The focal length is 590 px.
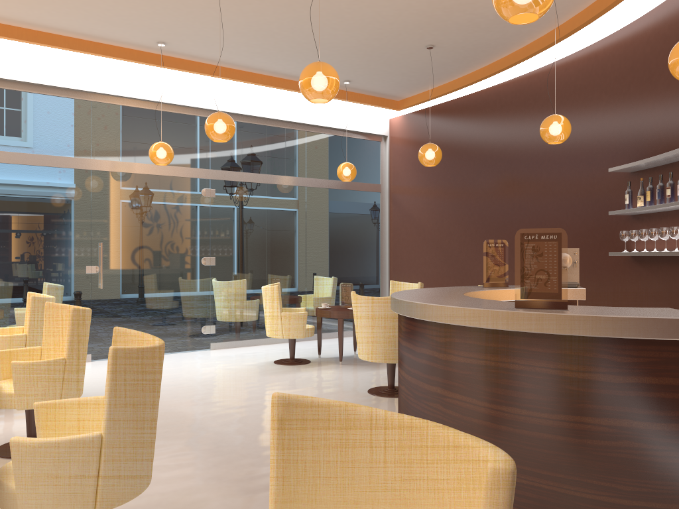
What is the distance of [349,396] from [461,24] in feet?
14.1

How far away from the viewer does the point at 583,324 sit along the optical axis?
272 cm

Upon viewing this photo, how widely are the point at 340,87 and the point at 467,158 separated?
7.39ft

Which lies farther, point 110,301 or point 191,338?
point 191,338

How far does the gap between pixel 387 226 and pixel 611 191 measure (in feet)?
14.8

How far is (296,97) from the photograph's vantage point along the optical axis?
30.4 ft

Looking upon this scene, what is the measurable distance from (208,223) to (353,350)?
2.80 meters

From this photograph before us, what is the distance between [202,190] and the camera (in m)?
8.52

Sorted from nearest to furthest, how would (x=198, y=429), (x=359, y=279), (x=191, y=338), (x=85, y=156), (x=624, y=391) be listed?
(x=624, y=391), (x=198, y=429), (x=85, y=156), (x=191, y=338), (x=359, y=279)

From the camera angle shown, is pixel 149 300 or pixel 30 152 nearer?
pixel 30 152

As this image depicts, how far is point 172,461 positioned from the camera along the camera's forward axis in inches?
155

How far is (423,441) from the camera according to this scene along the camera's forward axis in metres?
1.35

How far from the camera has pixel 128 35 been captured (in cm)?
699

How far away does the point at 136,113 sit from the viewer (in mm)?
8002

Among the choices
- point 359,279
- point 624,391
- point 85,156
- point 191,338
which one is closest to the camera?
point 624,391

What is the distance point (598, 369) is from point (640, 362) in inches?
7.2

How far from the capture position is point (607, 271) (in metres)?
6.49

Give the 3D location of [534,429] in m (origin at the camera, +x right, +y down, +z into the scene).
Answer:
(0.96, 0.86, 2.89)

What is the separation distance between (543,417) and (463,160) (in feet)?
21.3

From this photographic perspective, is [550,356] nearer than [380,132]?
Yes

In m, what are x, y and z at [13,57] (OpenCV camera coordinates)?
(-3.92, -2.38, 7.08)

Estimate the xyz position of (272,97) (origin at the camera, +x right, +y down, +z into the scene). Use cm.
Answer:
(-103, -243, 908)

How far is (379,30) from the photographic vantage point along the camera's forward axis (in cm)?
685
